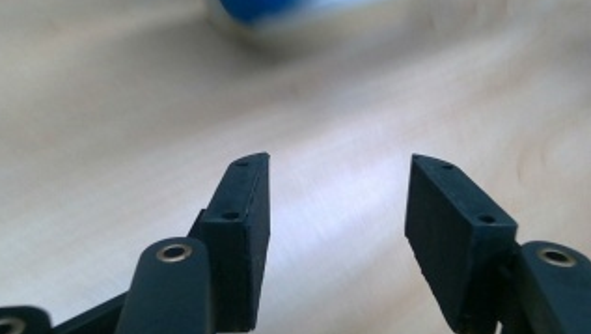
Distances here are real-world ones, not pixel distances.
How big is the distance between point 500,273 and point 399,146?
0.477 feet

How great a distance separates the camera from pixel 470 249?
0.235 feet

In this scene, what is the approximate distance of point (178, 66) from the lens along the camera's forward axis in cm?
23.2

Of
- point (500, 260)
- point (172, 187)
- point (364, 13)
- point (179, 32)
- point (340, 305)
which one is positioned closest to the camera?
point (500, 260)

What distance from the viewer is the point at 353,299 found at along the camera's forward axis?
15.7cm

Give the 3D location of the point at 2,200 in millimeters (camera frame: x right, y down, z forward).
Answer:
(-119, 14, 165)

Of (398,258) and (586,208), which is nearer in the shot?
(398,258)

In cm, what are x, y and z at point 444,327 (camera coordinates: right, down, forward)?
(5.8, 6.2, 15.6)

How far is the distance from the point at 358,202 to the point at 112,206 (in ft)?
0.350

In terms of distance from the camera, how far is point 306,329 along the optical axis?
0.487 ft

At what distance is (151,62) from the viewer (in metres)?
0.232

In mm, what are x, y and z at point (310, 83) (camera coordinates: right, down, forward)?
(9, -49, 237)

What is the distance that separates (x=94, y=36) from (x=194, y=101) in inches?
3.27

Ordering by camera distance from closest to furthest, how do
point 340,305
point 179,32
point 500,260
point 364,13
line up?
point 500,260, point 340,305, point 179,32, point 364,13

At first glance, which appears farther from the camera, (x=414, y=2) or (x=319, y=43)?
(x=414, y=2)

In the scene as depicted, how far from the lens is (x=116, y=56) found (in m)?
0.231

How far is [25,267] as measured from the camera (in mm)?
149

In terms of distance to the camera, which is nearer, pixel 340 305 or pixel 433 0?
pixel 340 305

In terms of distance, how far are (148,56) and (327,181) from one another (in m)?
0.130

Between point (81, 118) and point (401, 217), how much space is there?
161mm

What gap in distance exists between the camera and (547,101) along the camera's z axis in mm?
260

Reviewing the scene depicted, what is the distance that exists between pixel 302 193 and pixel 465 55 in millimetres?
173

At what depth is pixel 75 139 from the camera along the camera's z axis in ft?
0.624
